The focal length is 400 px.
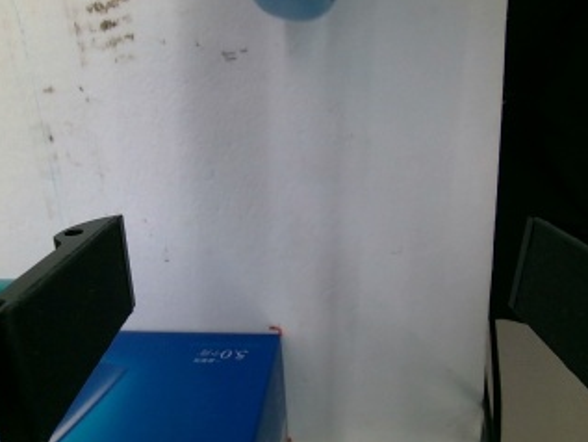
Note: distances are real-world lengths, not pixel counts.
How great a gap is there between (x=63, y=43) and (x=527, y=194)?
1.220 feet

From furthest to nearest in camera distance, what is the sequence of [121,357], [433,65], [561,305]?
[121,357] → [433,65] → [561,305]

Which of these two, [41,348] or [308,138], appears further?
[308,138]

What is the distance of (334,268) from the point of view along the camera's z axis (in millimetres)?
273

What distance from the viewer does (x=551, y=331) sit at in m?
0.089

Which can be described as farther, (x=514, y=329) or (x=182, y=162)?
(x=514, y=329)

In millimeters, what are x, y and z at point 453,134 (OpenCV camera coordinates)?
(97, -53, 247)

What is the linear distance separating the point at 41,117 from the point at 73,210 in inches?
2.61

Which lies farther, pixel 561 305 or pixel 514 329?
pixel 514 329

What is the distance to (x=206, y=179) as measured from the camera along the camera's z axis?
26.7 cm

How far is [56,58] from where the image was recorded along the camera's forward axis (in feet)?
0.845

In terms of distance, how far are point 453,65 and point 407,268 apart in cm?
12.8

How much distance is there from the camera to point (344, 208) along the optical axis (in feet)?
0.865

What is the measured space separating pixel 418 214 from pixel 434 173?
0.091 ft

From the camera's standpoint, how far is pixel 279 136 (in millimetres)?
257

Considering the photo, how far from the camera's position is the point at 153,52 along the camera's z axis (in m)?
0.251

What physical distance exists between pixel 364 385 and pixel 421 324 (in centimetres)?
6.2

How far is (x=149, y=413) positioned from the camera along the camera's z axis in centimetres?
21.2

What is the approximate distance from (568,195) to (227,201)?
11.11 inches

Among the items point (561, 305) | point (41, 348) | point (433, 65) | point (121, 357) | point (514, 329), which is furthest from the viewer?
point (514, 329)

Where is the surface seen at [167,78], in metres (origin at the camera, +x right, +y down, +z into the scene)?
(-0.081, -0.091, 0.255)

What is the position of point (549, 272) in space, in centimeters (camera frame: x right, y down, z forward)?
(5.6, 1.1, 8.9)

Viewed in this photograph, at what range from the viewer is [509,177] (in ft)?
1.135
